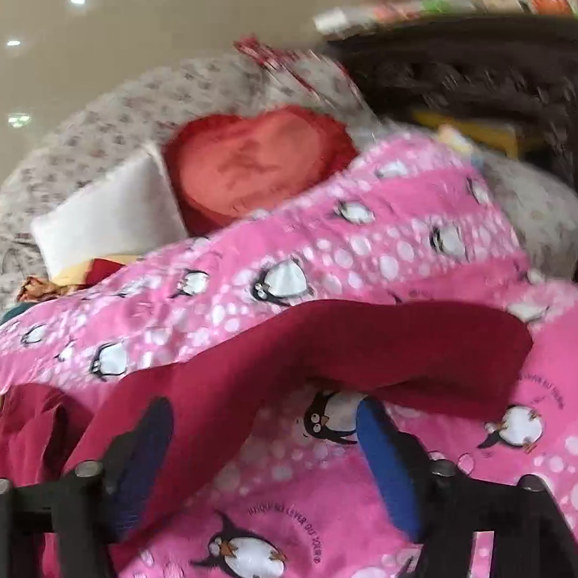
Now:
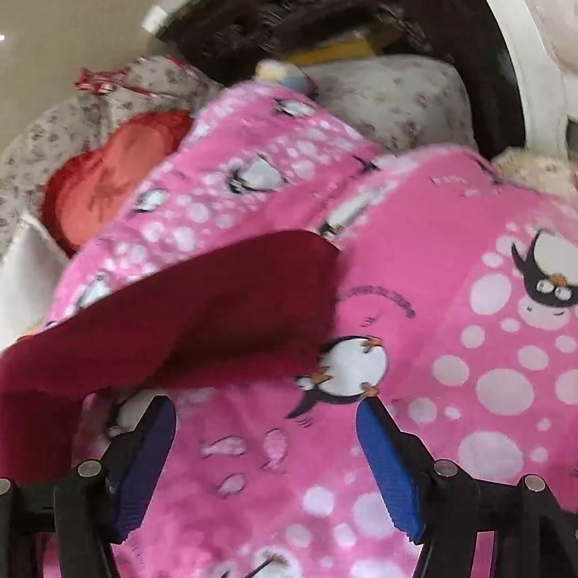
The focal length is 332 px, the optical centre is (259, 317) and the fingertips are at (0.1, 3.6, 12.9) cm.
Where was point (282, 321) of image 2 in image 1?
[491, 380]
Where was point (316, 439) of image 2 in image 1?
[492, 467]
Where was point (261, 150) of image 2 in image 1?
[455, 220]
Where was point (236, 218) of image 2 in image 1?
[432, 271]
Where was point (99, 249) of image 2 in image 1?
[294, 232]
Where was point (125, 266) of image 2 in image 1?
[327, 263]
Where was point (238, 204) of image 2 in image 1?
[436, 260]
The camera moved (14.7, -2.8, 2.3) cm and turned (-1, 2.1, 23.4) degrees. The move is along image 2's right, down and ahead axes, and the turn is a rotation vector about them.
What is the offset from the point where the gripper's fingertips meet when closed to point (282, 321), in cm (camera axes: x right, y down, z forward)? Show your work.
Match in image 1: (491, 380)
Lens distortion: too large to triangulate
Depth: about 17.1 cm
Right of the camera = (x - centre x) * depth / focal length = (282 - 259) * 17.1 / 332 = 1.2 cm
Down from the camera = (y - centre y) * depth / focal length = (321 - 317) * 17.1 / 332 = 0.2 cm
From the fingertips = (right, down, depth) - fingertips = (1.2, 0.2, 17.1) - (0.1, 3.6, 12.9) = (1.1, -3.4, 4.2) cm
Would closing now pinch that exact spot? no
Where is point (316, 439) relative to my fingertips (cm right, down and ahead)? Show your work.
Match in image 1: (492, 467)
Lens distortion: too large to triangulate
Depth: about 14.3 cm
Right of the camera: about 2.6 cm
Down from the camera: about 5.6 cm
From the fingertips = (right, down, depth) - fingertips = (2.6, 5.6, 14.3) - (0.1, 3.6, 12.9) = (2.5, 2.0, 1.4) cm
Would closing now pinch that exact spot? no
